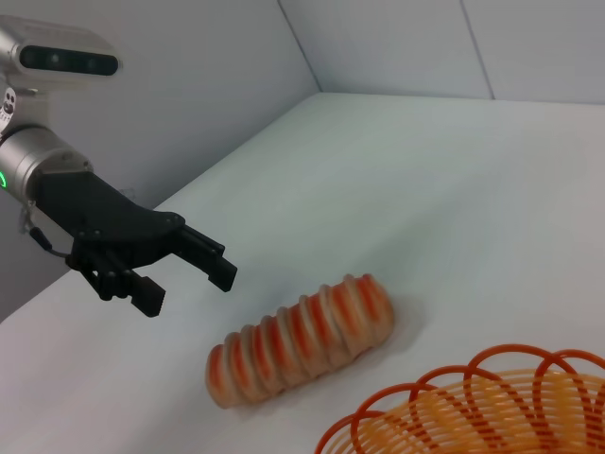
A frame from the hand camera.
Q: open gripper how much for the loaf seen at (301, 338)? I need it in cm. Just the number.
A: 5.9
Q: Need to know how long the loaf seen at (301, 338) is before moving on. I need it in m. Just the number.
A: 0.145
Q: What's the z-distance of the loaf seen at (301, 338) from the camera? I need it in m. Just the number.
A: 0.401
